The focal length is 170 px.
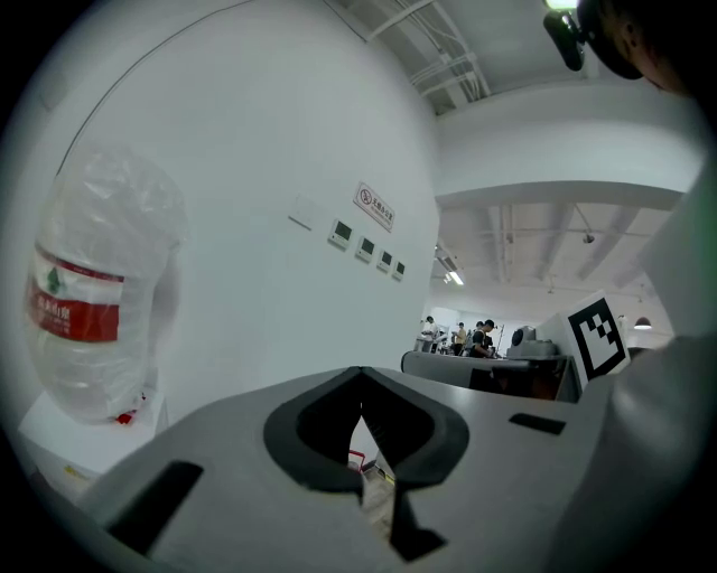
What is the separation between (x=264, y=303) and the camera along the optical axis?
44.8 cm

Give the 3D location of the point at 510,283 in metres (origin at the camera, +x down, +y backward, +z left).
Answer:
(-0.060, -3.707, -4.229)

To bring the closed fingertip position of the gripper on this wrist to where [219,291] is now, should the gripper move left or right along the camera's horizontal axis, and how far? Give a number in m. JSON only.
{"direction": "left", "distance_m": 0.361}

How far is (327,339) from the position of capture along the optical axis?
23.70 inches

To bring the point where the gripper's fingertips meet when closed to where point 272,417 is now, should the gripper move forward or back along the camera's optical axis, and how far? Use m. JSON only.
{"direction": "back", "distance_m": 0.055}

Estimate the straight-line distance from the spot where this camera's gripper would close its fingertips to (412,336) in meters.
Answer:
1.018

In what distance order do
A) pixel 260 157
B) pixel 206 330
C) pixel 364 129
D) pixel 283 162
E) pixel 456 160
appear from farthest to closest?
pixel 456 160, pixel 364 129, pixel 283 162, pixel 260 157, pixel 206 330

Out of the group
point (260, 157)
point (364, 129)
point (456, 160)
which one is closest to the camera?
point (260, 157)

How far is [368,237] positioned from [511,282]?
5.164 meters

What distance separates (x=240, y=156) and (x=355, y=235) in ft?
1.549

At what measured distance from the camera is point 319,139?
0.499 metres

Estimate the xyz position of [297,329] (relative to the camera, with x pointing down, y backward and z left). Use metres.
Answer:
(0.142, -0.521, 0.192)

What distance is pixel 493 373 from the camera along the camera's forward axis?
0.091 meters

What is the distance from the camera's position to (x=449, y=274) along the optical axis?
13.078 ft

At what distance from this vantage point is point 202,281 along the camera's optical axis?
1.093 feet

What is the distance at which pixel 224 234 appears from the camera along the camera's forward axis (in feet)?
1.181

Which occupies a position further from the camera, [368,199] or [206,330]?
[368,199]

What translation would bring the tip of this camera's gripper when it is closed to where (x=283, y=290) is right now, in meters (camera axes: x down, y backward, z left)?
(-0.040, -0.373, 0.226)

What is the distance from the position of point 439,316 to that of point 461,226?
8.338 ft

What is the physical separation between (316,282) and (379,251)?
0.336 meters

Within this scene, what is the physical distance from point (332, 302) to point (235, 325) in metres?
0.320

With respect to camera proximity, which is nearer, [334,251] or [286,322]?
[286,322]

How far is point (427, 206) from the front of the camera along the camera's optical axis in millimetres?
1038

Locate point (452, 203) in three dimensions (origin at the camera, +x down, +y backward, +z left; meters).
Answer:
(-0.653, -1.147, -0.750)

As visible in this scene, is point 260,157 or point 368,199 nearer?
point 260,157

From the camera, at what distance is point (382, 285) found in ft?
2.563

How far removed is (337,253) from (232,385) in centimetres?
54.8
